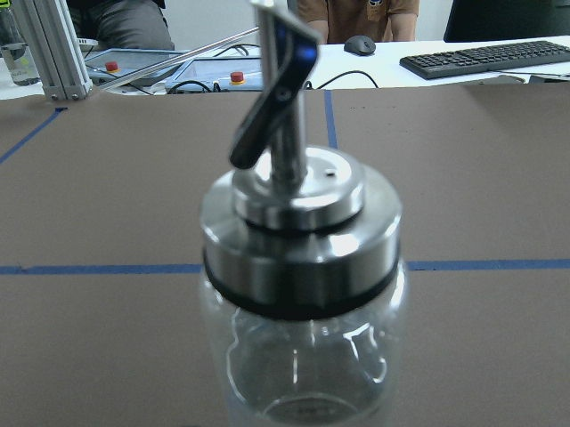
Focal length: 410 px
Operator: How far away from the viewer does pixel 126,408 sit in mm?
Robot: 232
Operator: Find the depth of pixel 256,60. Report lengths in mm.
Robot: 1034
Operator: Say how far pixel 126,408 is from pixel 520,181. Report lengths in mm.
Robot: 396
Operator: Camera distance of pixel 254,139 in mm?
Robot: 90
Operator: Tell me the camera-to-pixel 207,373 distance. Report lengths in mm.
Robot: 249
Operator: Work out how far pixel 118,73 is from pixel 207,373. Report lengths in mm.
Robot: 925
